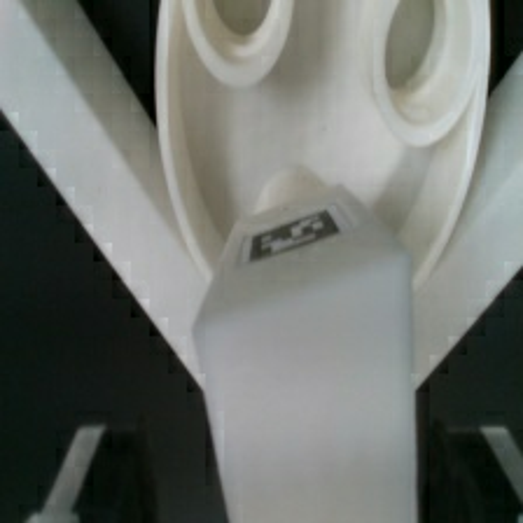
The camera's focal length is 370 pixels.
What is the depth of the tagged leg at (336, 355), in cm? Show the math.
Actual size ≈ 3.6 cm
Edges: (200, 361), (410, 353)
Size in the image = sqrt((410 - 200)^2 + (361 - 353)^2) = 210 px
Depth = focal length * actual size / size in the image = 370 * 3.6 / 210 = 6.3 cm
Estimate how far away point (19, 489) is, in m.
0.194
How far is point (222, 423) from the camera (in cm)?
6.6
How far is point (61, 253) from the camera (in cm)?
16.0
